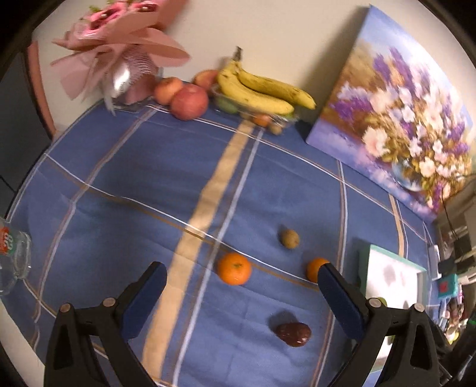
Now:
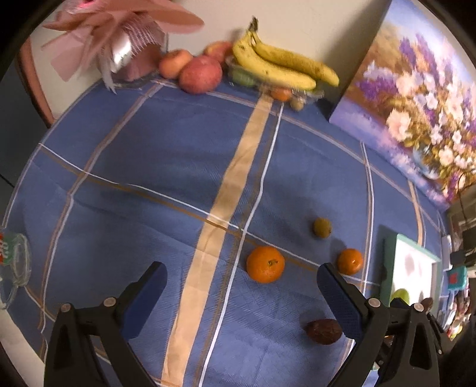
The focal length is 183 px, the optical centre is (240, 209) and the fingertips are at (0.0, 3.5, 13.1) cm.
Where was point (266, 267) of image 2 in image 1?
[232, 269]
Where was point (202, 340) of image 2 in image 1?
[179, 334]
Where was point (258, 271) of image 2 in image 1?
[226, 273]
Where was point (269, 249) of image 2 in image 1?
[240, 256]
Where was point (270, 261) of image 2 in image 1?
[236, 264]
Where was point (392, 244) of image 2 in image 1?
[366, 256]
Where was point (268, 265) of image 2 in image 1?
[233, 268]
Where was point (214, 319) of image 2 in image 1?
[189, 315]
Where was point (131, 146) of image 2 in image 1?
[126, 165]
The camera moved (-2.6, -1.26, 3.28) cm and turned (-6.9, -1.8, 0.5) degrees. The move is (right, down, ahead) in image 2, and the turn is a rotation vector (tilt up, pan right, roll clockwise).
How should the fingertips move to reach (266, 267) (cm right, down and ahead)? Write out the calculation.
Same point in image 1: (232, 269)
Lens distortion: small
Corrected for the turn = (232, 269) rotated by (6.9, 1.8, -0.5) degrees = (238, 245)
Shift in x = 238 − 266 = -28 px
Pixels from centre = 238 − 240 = -2 px
Depth = (focal length × move right − pixels from centre × move ahead) ÷ shift = (183 × (-2.6) − (-2) × 3.28) ÷ (-28) = (-475.8 − (-6.56)) ÷ (-28) = -469.24 ÷ (-28) = 16.8 cm
Right of the camera ≈ 2.5 cm
Down from the camera ≈ 5.6 cm
From the fingertips = (right, down, depth) − fingertips = (2.5, 5.6, 16.8) − (0.0, 3.5, 13.1) = (2.5, 2.1, 3.7) cm
Between the fingers? no
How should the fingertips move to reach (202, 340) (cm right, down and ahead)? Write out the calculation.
Same point in image 1: (179, 334)
Lens distortion: large, but it has little effect on this depth
Corrected for the turn = (179, 334) rotated by (6.9, 1.8, -0.5) degrees = (190, 303)
Shift in y = 303 − 340 = -37 px
Pixels from centre = 303 − 209 = 94 px
Depth = (focal length × move down − pixels from centre × move ahead) ÷ shift = (183 × (-1.26) − 94 × 3.28) ÷ (-37) = (-230.58 − 308.32) ÷ (-37) = -538.9 ÷ (-37) = 14.6 cm
Right of the camera ≈ -3.8 cm
Down from the camera ≈ 13.2 cm
From the fingertips = (right, down, depth) − fingertips = (-3.8, 13.2, 14.6) − (0.0, 3.5, 13.1) = (-3.8, 9.7, 1.5) cm
Between the fingers? no
